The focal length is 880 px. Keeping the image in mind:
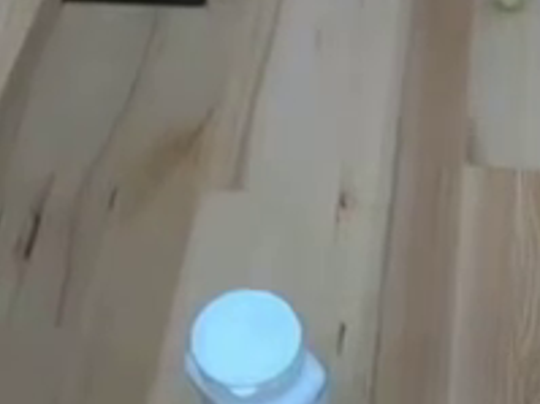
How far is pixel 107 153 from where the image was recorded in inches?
18.76

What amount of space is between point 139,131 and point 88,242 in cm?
7.4

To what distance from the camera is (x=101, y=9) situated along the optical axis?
0.55m

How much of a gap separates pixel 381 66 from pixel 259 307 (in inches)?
8.92

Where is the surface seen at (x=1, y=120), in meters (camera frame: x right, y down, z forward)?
(-0.088, -0.026, 0.298)

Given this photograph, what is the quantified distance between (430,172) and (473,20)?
0.12 meters

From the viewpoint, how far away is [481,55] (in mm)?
495

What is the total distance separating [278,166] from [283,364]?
0.18 m

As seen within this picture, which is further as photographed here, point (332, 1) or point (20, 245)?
point (332, 1)

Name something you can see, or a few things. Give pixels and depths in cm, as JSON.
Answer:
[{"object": "white bottle", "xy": [251, 378], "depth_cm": 29.6}]

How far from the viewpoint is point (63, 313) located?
1.370ft

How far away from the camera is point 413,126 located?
469 millimetres

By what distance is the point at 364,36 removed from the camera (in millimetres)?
513

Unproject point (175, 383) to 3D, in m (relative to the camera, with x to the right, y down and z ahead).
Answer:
(-0.042, 0.082, 0.389)

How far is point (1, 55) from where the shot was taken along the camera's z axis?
0.31 metres

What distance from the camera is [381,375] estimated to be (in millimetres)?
382

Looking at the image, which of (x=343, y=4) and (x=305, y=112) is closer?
(x=305, y=112)

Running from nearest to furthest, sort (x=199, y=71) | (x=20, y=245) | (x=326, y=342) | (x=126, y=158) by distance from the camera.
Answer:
(x=326, y=342)
(x=20, y=245)
(x=126, y=158)
(x=199, y=71)
